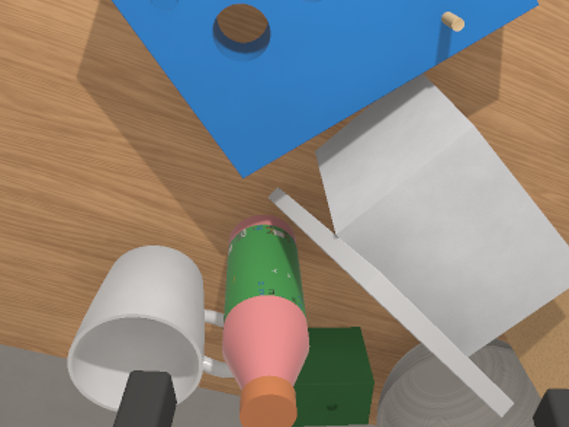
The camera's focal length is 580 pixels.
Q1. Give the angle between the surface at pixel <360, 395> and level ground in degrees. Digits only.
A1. 0

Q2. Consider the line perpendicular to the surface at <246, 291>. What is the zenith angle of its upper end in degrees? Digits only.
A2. 90

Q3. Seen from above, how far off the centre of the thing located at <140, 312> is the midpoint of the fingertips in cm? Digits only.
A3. 20.6

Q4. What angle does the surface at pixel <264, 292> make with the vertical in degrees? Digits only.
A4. 0

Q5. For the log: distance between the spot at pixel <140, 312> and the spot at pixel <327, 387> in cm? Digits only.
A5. 15.9

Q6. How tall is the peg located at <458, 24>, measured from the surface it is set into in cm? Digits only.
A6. 1.9

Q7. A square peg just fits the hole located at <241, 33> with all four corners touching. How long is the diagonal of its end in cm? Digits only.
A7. 3.3

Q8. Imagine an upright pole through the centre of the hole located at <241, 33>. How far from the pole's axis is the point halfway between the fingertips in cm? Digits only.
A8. 4.1

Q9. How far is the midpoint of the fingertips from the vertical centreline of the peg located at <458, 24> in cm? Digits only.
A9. 10.0

